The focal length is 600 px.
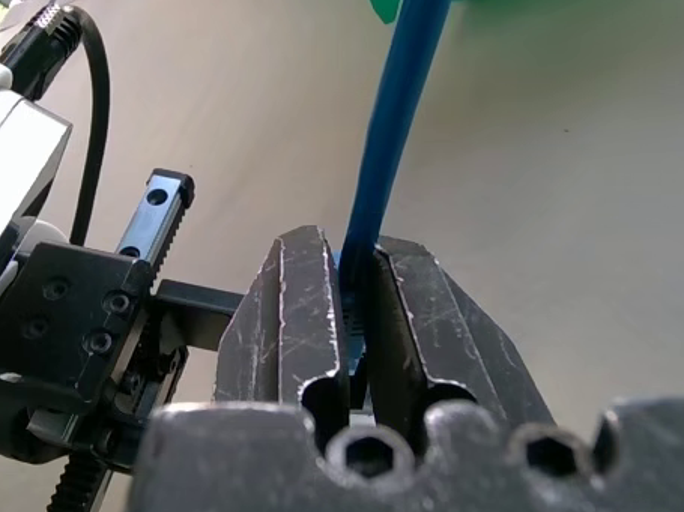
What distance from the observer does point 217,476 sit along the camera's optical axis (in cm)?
4.5

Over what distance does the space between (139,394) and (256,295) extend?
0.269 feet

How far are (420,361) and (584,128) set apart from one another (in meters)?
0.109

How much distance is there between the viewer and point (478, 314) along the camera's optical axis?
76 mm

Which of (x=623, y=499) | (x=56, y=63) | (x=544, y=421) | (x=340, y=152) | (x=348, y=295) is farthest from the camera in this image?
(x=340, y=152)

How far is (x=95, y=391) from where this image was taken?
4.69 inches

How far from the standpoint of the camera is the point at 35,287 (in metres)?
0.126

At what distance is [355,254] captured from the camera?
0.088 m

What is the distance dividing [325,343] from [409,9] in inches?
1.51

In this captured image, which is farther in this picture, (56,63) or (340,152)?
(340,152)

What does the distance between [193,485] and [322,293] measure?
0.034 m

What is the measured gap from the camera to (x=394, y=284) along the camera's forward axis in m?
0.080

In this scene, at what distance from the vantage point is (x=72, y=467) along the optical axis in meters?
0.141

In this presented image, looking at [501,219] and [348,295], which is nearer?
[348,295]

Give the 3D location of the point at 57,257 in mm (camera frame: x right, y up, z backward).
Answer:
(-64, 0, -130)

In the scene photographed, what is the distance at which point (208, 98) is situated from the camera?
0.900 feet

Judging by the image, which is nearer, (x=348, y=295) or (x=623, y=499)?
(x=623, y=499)

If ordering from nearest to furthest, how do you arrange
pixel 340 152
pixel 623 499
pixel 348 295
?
1. pixel 623 499
2. pixel 348 295
3. pixel 340 152

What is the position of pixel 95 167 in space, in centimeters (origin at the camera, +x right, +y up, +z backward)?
(-8.5, 3.1, -19.9)

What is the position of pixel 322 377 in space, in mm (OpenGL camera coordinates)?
(-2, -13, -62)

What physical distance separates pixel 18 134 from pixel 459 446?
8.8 cm

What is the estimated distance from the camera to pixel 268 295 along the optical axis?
76 mm
